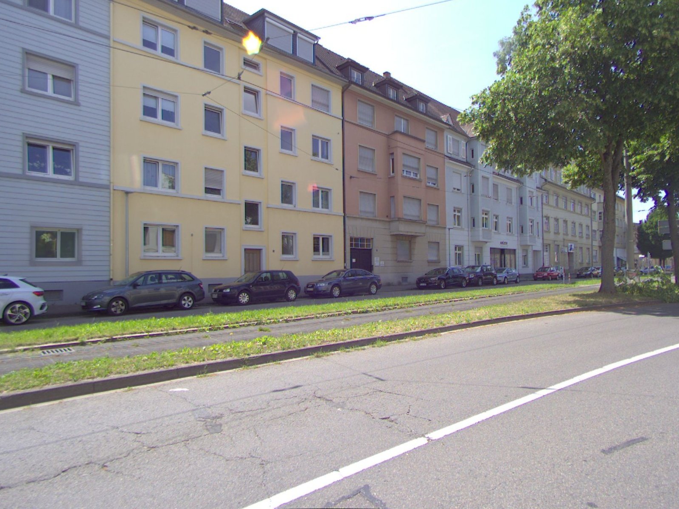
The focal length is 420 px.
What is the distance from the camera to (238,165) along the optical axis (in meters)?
22.6

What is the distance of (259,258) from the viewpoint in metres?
23.6

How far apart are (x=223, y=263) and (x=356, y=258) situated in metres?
10.5

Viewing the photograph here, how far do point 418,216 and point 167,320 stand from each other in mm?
25806

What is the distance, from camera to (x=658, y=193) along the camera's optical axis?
2645cm

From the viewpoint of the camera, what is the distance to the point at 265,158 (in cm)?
2384

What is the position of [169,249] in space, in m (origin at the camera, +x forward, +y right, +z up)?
(19.73, -8.06, 0.22)

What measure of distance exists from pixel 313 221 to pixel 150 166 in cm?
1000

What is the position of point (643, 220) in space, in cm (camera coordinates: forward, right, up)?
(7922, 5729, 610)

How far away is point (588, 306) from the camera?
40.2ft

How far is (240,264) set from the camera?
888 inches

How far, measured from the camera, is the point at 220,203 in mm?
21672

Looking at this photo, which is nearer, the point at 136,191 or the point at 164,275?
the point at 164,275

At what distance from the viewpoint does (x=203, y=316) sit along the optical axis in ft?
34.1

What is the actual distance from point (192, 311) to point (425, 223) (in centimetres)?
2744

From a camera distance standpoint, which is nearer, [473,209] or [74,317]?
[74,317]

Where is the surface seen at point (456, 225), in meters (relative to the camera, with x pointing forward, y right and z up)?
(38.86, 10.83, 2.54)

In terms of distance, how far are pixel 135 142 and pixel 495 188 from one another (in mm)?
37064

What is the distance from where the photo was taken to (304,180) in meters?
25.8

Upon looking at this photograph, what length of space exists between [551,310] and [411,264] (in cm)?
2237

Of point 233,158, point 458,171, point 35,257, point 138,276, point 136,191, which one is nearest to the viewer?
point 138,276

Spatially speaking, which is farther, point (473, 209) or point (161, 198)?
point (473, 209)

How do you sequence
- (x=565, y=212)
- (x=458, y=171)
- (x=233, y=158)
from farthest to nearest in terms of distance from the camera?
1. (x=565, y=212)
2. (x=458, y=171)
3. (x=233, y=158)
